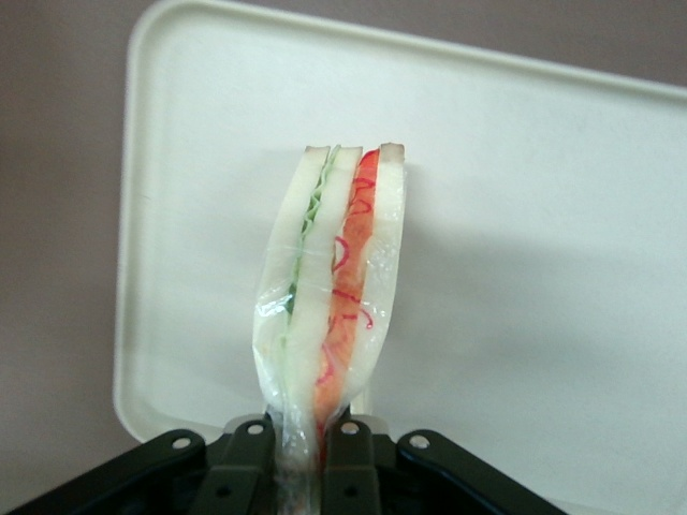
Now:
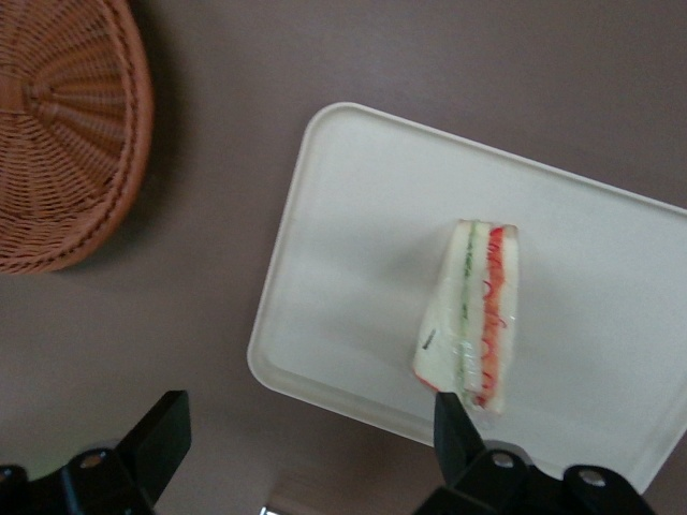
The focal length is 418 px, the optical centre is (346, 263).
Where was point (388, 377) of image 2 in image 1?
hidden
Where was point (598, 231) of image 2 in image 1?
[598, 154]
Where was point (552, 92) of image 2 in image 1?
out of view
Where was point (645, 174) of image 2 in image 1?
[661, 53]
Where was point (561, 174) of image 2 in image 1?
[532, 71]
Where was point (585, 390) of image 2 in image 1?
[606, 394]
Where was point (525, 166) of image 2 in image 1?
[475, 67]
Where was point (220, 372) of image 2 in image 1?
[90, 433]
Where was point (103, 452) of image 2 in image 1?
on the gripper
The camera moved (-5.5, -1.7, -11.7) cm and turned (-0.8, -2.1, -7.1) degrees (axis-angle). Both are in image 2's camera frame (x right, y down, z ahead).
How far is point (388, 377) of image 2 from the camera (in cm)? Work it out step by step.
Same point in image 1: hidden, so can't triangulate
Depth: about 38.3 cm
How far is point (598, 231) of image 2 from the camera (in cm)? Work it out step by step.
Same point in image 1: (598, 154)
Lens distortion: small
With the camera's turn undone = (598, 154) rotated by (0.8, 2.1, 7.1) degrees = (633, 179)
Disparity in y = 179 - 231 = -52 px
Pixels from centre = 179 - 263 = -84 px
Depth = (focal length * move down - pixels from centre * move ahead) / disparity = (418 * (-1.7) - (-84) * (-11.7)) / (-52) = (-710.6 - 982.8) / (-52) = -1693.4 / (-52) = 32.6 cm
